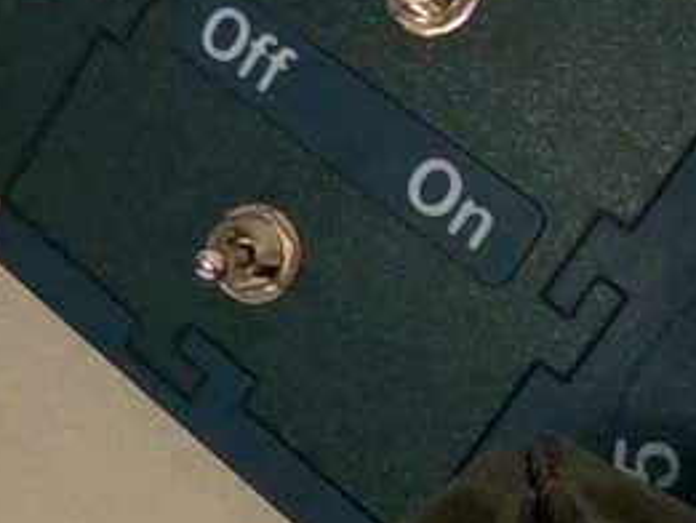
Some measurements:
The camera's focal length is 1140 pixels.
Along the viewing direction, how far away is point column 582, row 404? Maybe 170 millimeters.
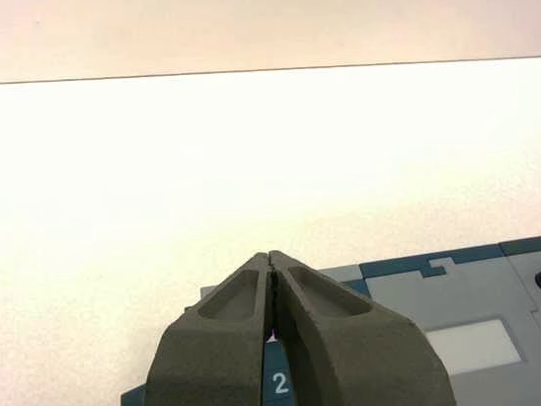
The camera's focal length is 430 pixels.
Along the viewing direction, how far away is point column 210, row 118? Maybe 346 millimeters.
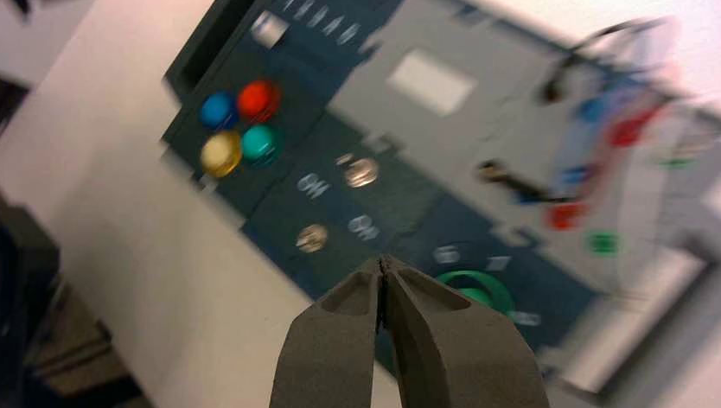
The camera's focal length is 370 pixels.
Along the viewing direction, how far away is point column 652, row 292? Maybe 198 millimeters.
